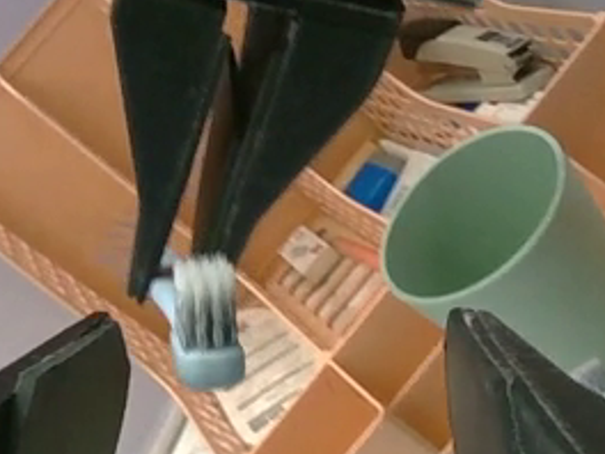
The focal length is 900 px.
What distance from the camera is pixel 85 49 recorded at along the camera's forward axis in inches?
24.57

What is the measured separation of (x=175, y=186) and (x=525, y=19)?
1.367 feet

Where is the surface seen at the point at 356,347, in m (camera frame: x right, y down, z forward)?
(0.029, 0.063, 0.474)

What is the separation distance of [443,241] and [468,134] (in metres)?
0.179

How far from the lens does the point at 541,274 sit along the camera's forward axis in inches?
12.62

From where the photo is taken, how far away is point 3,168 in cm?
62.3

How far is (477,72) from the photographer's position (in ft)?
2.028

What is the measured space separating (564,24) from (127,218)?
339 mm

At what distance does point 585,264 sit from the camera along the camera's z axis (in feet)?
1.081

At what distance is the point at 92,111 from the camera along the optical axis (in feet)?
2.089

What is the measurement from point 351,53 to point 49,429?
101 millimetres

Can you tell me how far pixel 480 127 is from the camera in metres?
0.526

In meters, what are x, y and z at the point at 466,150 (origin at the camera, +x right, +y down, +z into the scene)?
(0.070, -0.033, 0.381)

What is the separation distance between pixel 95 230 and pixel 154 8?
1.664ft

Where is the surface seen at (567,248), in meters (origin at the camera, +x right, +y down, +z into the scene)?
(0.096, 0.008, 0.322)

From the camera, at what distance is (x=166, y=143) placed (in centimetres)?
18.9

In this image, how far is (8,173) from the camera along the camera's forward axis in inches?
24.61
